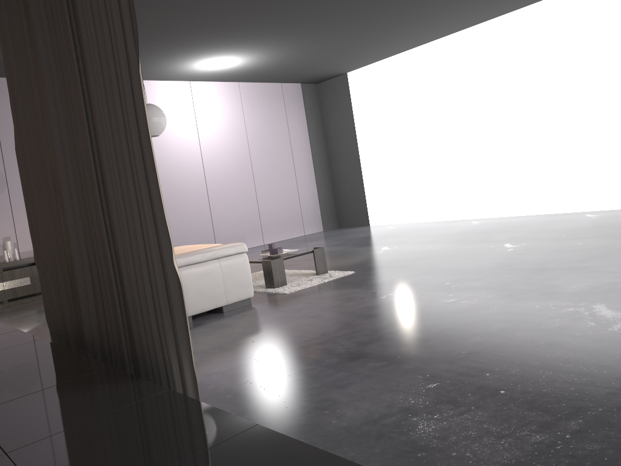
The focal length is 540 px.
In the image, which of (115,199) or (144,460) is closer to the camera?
(144,460)

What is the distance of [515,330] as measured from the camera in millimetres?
2819

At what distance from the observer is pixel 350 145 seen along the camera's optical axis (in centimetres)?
1061

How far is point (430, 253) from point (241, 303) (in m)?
2.35

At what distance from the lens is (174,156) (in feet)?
28.9

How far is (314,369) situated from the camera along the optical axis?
2.70 metres

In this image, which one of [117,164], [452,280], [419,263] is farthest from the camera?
[419,263]

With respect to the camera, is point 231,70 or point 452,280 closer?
point 452,280

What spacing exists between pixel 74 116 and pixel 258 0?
12.4 feet

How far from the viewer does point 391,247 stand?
6856mm

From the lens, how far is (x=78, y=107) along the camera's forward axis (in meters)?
2.51

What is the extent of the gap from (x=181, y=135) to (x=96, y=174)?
6.62m

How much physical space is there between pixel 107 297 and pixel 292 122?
27.0 ft

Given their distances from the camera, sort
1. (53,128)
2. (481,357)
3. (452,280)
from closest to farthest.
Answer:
(481,357) < (53,128) < (452,280)

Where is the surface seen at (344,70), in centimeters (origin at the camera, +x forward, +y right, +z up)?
(1017, 65, 257)

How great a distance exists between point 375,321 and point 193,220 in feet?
19.8

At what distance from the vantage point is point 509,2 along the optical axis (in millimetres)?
7337

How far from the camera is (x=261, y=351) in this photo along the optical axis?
3154mm

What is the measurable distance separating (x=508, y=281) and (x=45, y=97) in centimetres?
326

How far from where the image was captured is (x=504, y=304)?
3.34 metres

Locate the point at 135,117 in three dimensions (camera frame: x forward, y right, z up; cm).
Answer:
(208, -68, 34)

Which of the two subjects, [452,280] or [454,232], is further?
[454,232]

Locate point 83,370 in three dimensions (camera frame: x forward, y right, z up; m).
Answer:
(2.21, -0.94, -0.67)
